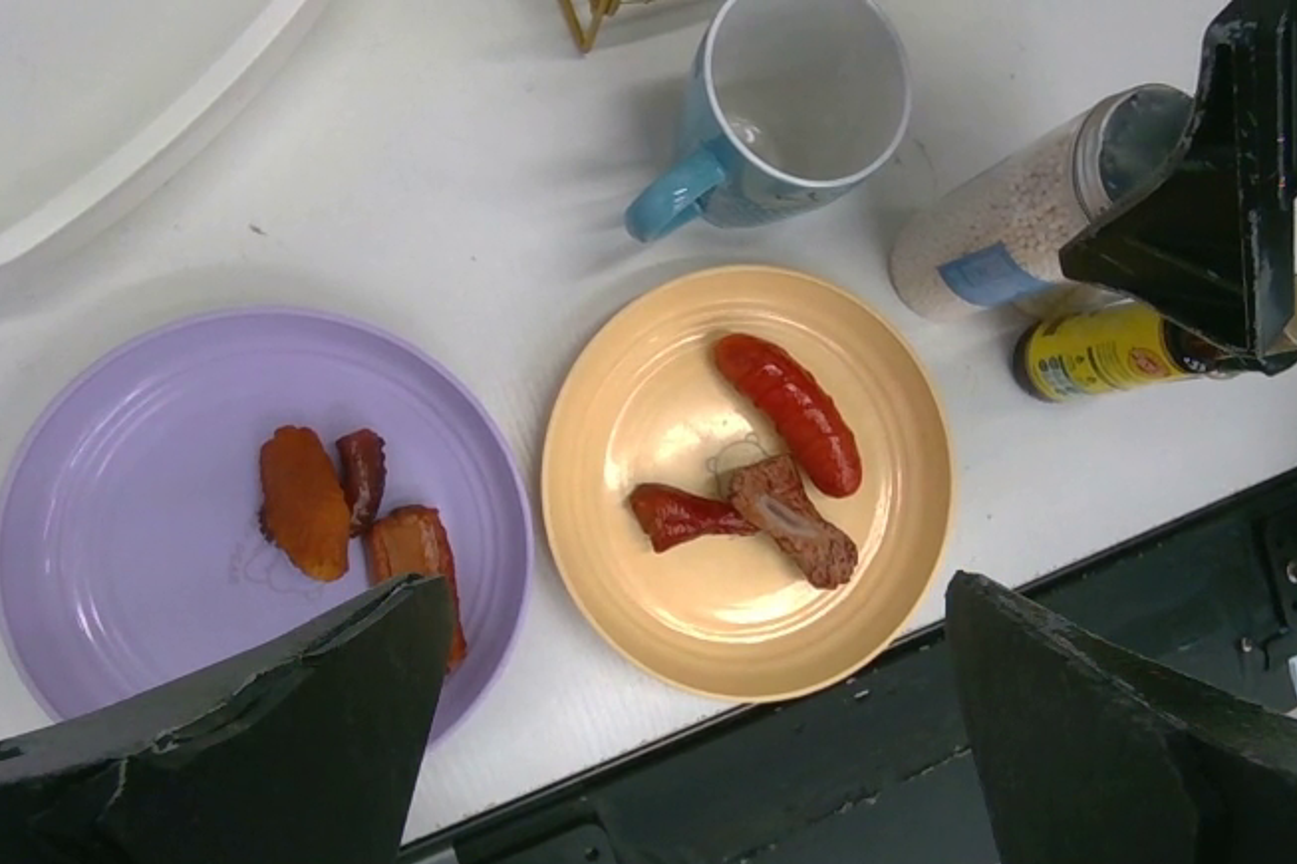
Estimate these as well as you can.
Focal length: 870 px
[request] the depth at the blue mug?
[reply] 37.4cm
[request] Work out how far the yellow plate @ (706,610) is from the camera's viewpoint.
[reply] 40.5cm
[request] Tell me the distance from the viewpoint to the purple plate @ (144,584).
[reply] 34.5cm
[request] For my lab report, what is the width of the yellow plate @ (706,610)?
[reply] 19.7cm
